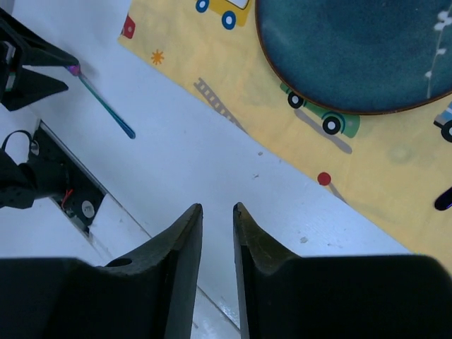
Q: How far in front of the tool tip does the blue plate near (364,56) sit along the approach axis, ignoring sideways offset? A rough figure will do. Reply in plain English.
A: 16 centimetres.
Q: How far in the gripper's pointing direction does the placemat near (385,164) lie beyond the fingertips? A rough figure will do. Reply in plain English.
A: About 9 centimetres along the axis.
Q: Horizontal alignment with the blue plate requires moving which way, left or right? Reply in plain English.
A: Right, no doubt.
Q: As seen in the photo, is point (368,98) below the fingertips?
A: No.
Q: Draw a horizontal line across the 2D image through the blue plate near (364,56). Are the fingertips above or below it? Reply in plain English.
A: In the 2D image, the fingertips are below the blue plate near (364,56).
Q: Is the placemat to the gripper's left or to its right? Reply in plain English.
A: The answer is right.
